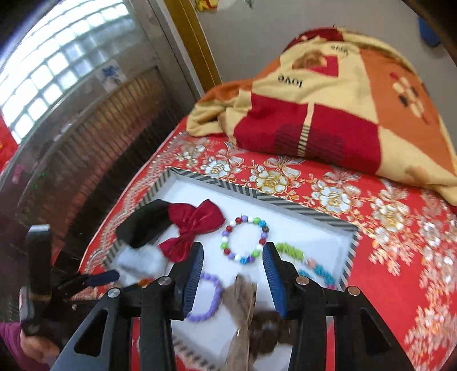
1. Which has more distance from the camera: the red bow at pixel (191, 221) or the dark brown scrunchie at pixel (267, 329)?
Looks like the red bow.
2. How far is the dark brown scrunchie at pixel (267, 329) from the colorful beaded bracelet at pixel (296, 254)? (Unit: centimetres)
Around 9.9 cm.
